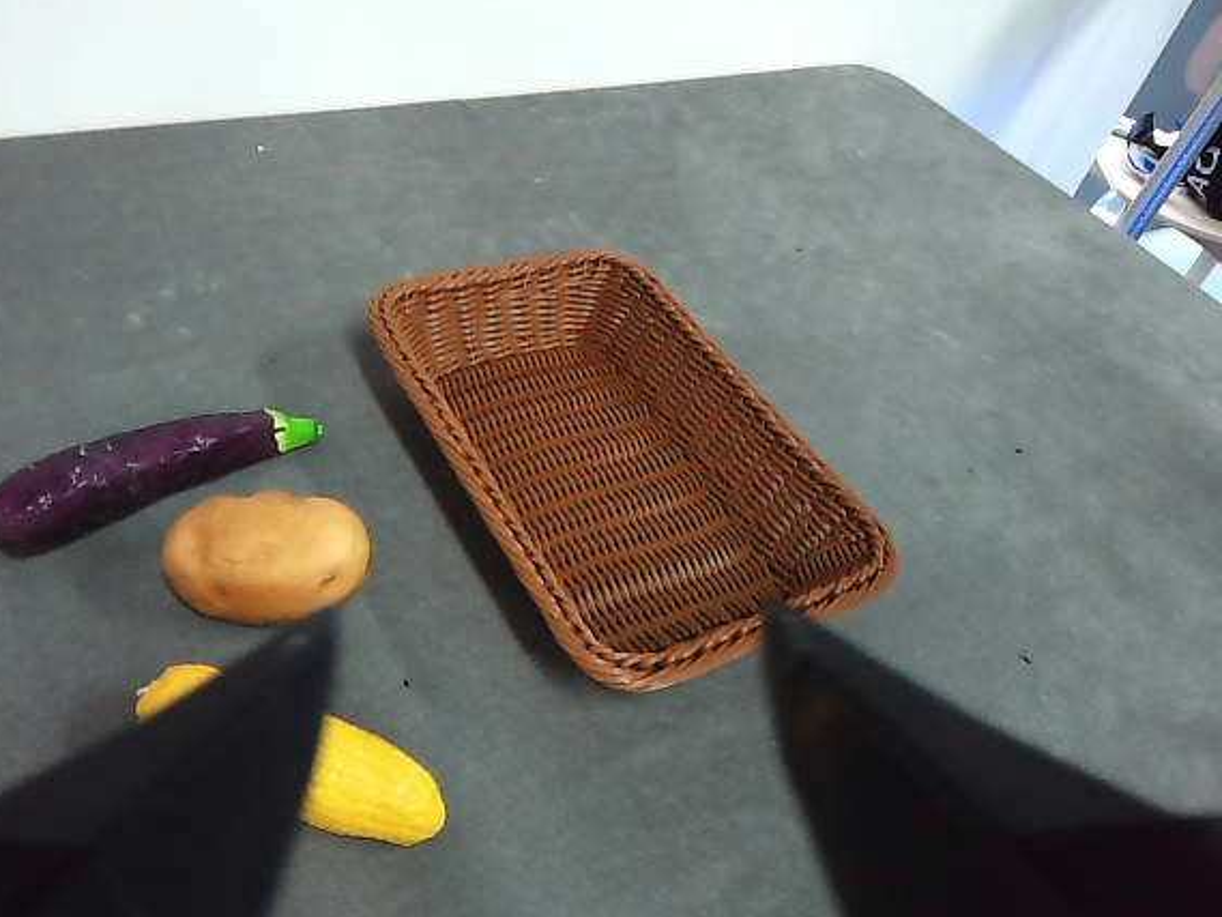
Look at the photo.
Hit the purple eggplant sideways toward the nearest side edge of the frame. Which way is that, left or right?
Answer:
left
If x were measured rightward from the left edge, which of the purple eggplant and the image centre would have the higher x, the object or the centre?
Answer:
the centre
